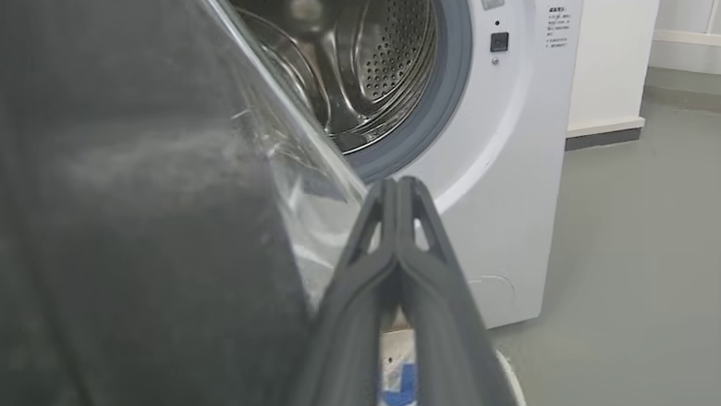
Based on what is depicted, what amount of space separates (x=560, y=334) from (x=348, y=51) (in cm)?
63.1

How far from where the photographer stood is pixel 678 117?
1412mm

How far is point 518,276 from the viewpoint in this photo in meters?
0.680

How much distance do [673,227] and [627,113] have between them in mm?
476

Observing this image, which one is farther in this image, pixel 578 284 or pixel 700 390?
pixel 578 284

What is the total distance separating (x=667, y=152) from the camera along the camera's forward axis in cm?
121.8

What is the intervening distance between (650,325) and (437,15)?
622 millimetres

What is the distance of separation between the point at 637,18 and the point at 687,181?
18.04 inches

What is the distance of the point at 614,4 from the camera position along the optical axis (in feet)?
3.528

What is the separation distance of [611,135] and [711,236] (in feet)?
1.602

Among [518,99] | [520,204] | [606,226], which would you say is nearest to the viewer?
[518,99]

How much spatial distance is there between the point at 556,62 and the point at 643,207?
0.682 meters

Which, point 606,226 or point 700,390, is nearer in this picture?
point 700,390

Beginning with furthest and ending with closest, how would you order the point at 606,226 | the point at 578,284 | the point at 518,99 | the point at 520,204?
1. the point at 606,226
2. the point at 578,284
3. the point at 520,204
4. the point at 518,99

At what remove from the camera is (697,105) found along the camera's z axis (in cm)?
147.3

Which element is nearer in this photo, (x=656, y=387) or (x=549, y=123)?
(x=549, y=123)

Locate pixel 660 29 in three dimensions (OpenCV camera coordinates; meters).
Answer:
(1.148, -0.665, 1.560)

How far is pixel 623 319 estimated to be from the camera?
0.741 metres

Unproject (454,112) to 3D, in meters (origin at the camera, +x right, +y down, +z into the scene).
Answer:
(0.114, -0.111, 0.545)

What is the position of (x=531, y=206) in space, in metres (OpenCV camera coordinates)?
(0.237, 0.007, 0.614)

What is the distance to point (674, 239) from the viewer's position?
893mm

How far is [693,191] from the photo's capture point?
3.377 feet

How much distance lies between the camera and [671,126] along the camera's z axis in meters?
1.356
